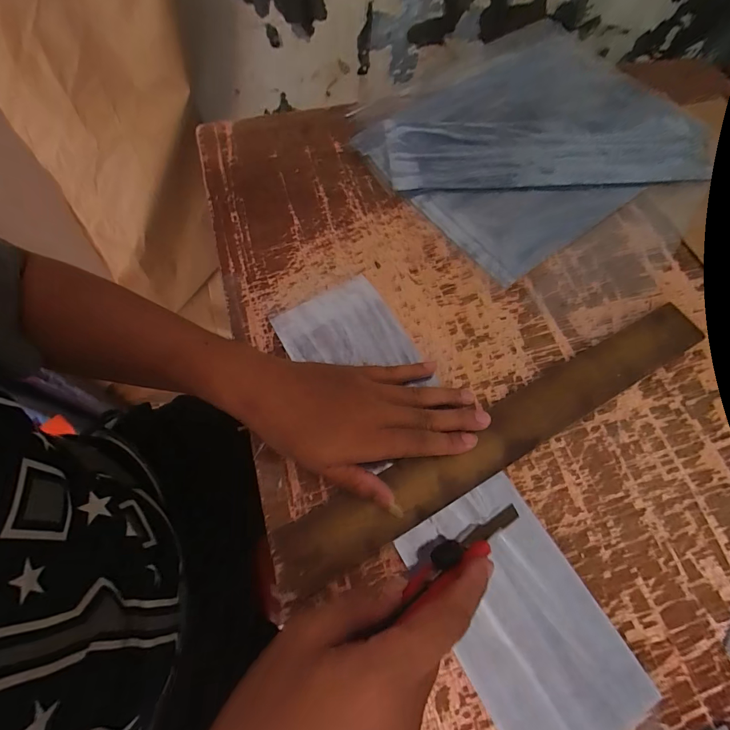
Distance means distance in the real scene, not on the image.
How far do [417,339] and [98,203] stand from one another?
778 millimetres

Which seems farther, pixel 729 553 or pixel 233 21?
pixel 233 21

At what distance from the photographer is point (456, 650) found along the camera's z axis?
25.9 cm

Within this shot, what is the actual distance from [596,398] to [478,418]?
0.366 feet

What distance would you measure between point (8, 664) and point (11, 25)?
0.807 meters

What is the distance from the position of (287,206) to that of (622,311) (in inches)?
14.74

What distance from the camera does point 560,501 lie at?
304 mm

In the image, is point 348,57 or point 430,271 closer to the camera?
point 430,271

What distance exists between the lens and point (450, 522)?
290mm

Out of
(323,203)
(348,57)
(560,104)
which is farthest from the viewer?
(348,57)

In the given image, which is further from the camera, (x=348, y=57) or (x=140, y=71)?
(x=348, y=57)

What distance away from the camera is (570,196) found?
1.409ft

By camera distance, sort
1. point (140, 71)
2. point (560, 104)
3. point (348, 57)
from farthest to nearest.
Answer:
point (348, 57)
point (140, 71)
point (560, 104)

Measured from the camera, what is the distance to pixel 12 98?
0.603 meters

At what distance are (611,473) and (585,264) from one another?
0.730ft

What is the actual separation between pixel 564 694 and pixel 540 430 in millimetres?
178

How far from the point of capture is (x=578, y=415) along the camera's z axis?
0.324 metres

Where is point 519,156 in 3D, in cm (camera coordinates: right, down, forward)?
(17.9, -24.2, 43.2)

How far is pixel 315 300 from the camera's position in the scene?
1.199 feet

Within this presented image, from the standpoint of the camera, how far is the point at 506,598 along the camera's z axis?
0.265 meters

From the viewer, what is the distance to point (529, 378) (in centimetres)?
34.6

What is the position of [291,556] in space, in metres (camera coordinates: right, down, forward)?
(-0.054, 0.141, 0.276)

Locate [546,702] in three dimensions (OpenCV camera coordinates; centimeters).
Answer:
(11.9, 22.2, 24.5)
